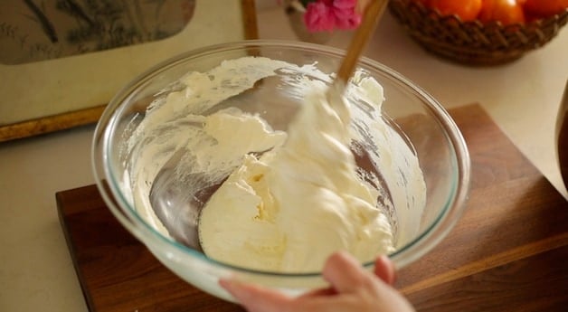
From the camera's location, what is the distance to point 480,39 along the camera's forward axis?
1078mm

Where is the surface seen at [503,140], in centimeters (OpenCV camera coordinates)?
(32, -2, 101)

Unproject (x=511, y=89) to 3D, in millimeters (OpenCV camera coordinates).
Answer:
(389, -114, 1167)

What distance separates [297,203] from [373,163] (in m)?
0.17

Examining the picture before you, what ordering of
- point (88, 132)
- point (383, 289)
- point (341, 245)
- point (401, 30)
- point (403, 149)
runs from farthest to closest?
point (401, 30)
point (88, 132)
point (403, 149)
point (341, 245)
point (383, 289)

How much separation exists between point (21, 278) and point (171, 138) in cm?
24

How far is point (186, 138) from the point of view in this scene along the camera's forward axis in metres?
0.87

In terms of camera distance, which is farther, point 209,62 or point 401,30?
point 401,30

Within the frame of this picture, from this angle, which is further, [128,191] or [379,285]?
[128,191]

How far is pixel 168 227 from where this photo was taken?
2.56ft

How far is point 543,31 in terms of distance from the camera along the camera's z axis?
1.07 meters

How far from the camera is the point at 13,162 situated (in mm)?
965

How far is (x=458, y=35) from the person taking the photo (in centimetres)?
109

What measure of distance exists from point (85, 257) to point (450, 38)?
0.66 metres

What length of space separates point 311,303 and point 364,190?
322mm

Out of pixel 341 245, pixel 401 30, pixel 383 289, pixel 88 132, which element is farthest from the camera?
pixel 401 30

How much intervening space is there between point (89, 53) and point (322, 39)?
36 cm

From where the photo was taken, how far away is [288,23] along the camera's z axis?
1.21 metres

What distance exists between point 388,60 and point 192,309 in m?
0.62

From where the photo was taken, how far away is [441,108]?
0.81 m

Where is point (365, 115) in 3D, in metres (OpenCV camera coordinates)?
(0.10, -0.05, 0.88)

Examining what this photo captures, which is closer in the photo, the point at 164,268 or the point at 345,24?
the point at 164,268

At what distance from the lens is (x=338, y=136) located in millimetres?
750
